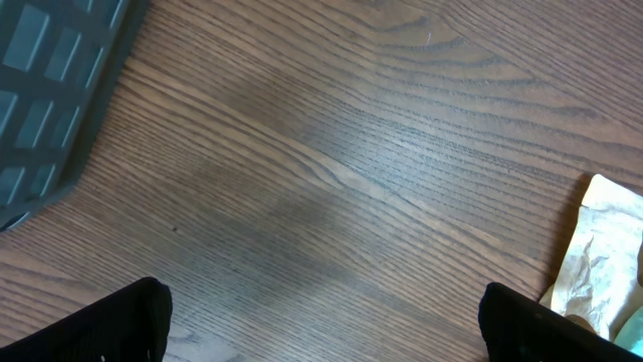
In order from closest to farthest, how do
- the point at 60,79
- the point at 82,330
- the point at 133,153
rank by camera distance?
the point at 82,330
the point at 60,79
the point at 133,153

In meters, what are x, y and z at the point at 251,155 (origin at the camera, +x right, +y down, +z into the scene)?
(-0.051, -0.019, 0.236)

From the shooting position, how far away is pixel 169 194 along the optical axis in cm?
23.5

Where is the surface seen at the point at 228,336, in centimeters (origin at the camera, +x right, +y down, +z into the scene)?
(-7.0, 11.6, 24.4)

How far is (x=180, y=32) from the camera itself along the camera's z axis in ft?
0.75

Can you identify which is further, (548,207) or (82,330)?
(548,207)

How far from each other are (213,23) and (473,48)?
0.19 m

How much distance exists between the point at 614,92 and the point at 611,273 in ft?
0.46

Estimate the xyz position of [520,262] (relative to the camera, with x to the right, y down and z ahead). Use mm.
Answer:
(153, 63, 249)

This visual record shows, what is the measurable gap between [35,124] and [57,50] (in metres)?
0.04

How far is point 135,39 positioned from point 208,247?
156mm

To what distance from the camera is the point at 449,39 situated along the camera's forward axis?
0.777 ft

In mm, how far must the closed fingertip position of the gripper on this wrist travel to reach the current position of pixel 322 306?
161

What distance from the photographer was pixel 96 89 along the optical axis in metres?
0.20

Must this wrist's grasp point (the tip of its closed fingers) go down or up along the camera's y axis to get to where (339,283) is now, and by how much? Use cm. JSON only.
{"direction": "down", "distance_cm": 4.2}

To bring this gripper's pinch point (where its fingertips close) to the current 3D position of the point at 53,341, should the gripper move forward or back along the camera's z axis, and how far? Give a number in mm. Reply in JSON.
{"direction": "back", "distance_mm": 36}

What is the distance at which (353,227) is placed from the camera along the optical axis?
24.2 cm

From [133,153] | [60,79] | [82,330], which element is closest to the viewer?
[82,330]

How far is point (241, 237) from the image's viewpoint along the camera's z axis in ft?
0.79

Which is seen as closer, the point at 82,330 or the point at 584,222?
the point at 82,330

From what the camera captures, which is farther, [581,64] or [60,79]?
[581,64]

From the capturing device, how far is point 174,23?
22.8 centimetres

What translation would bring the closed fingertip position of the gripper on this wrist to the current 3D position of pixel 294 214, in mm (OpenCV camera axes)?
(-19, -10, 145)

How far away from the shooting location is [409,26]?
235 mm

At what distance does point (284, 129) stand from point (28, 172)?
14.6cm

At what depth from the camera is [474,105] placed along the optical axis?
0.24 m

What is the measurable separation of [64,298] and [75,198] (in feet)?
0.24
